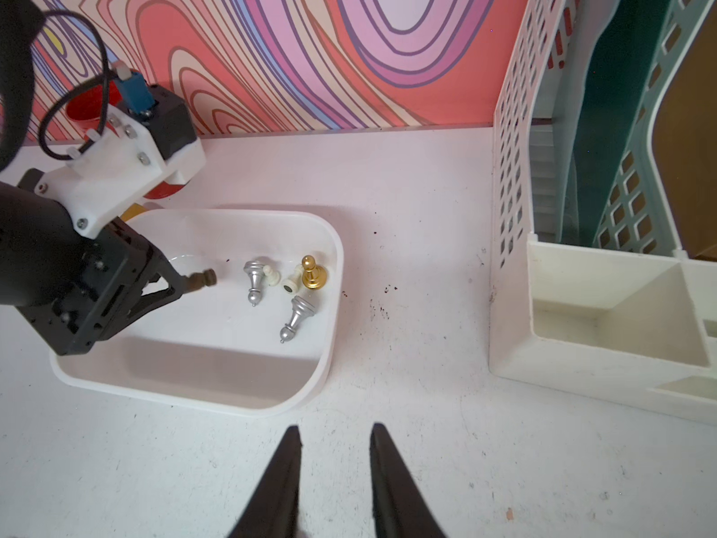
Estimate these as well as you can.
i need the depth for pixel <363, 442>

~24.4 cm.

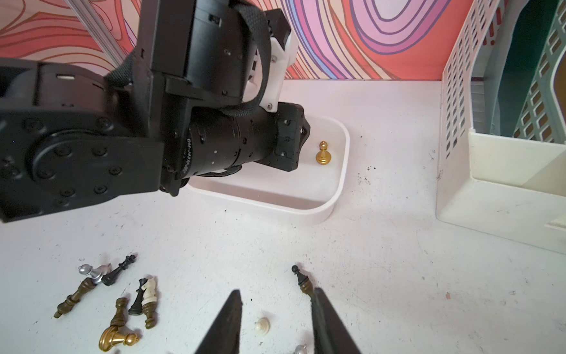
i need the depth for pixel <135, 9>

~54.9 cm.

